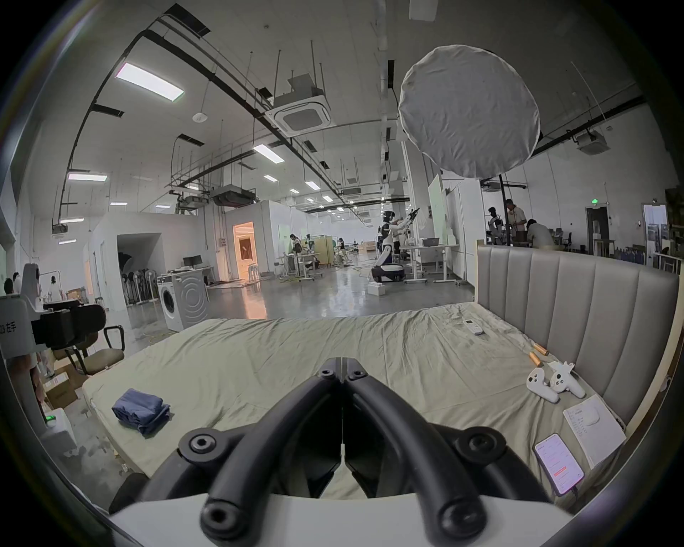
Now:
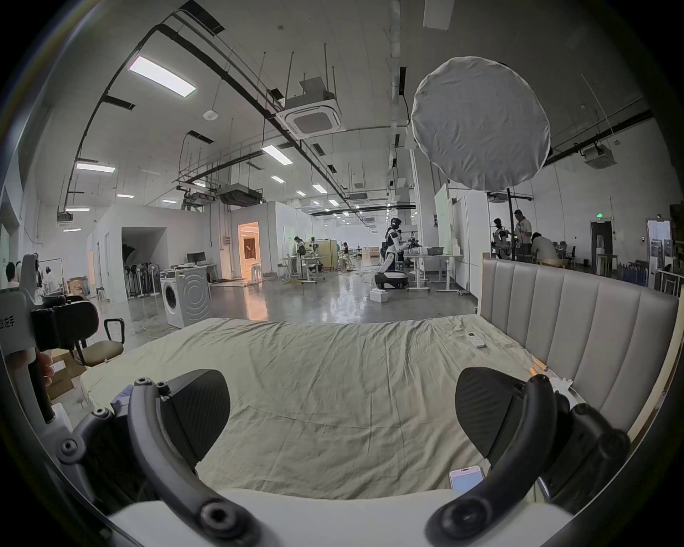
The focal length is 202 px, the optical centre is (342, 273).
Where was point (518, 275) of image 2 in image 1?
[513, 259]
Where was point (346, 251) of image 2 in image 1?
[342, 247]
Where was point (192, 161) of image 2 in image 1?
[183, 165]
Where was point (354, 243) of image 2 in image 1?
[350, 238]
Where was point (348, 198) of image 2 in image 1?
[341, 193]
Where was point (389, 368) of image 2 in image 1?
[387, 358]
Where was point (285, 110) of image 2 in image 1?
[274, 108]
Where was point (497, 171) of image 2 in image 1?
[488, 158]
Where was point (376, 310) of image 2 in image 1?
[374, 303]
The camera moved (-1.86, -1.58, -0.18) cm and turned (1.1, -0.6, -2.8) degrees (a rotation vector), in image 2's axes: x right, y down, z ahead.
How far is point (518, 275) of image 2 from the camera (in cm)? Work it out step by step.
Match in image 1: (513, 259)
Lens distortion: too large to triangulate
Estimated depth: about 65.4 cm
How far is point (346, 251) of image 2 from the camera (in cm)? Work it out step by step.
Match in image 1: (342, 247)
Lens distortion: small
Corrected for the turn = (342, 247) rotated by (-1.1, 0.6, 2.8) degrees = (345, 251)
Parallax in x = 345 - 346 = -1 px, too small to triangulate
Estimated depth: about 716.8 cm
